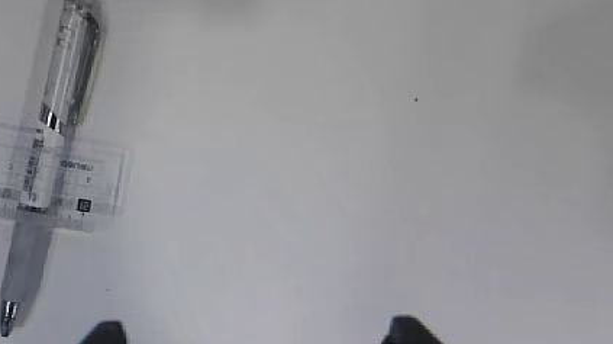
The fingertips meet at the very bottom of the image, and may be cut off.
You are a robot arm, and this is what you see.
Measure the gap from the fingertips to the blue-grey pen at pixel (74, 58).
About 19.2 centimetres straight-line.
